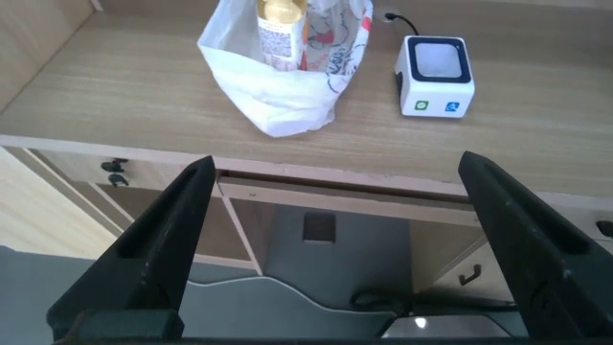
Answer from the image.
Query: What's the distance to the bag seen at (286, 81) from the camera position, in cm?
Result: 41.1 cm
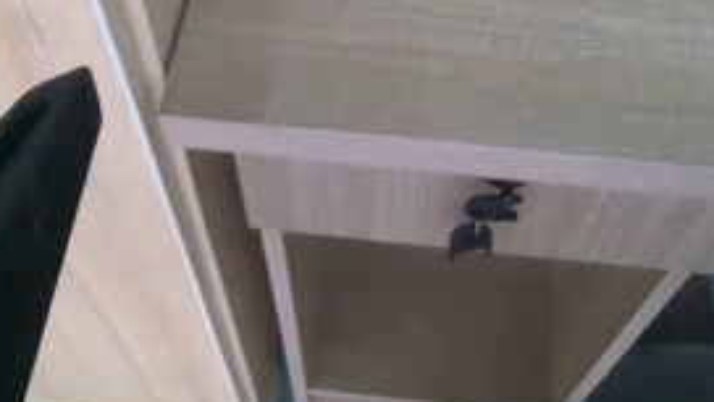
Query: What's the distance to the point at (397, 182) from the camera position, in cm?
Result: 45.3 cm
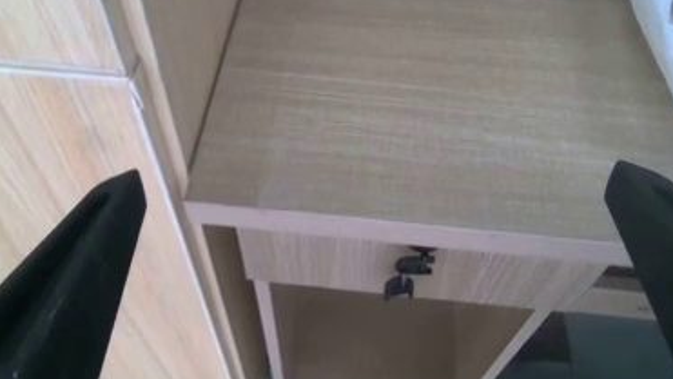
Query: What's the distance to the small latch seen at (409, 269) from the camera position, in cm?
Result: 44.7 cm
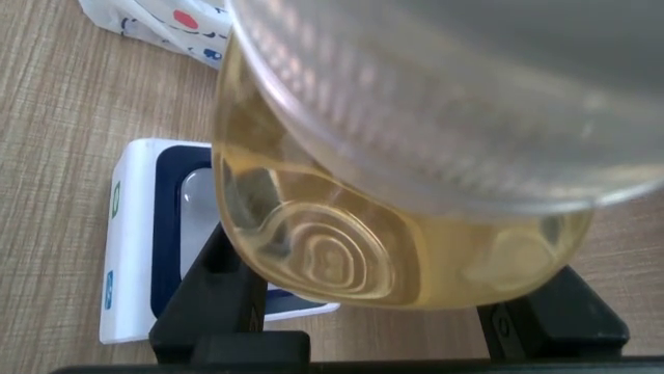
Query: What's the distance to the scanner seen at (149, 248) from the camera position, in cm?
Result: 15.0 cm
